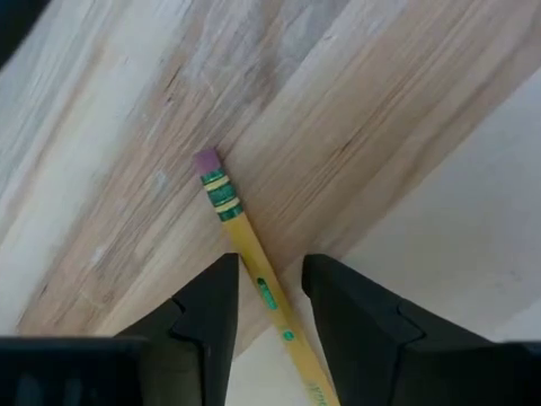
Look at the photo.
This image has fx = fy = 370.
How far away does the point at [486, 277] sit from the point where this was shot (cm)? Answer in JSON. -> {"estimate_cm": 9.1}
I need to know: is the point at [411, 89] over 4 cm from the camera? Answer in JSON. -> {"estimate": true}
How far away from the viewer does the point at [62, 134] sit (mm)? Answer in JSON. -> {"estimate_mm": 101}
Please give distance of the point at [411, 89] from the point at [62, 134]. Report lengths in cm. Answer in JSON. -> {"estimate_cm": 9.3}
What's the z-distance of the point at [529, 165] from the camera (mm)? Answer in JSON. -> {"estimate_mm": 83}
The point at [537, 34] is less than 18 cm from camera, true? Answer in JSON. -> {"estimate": true}
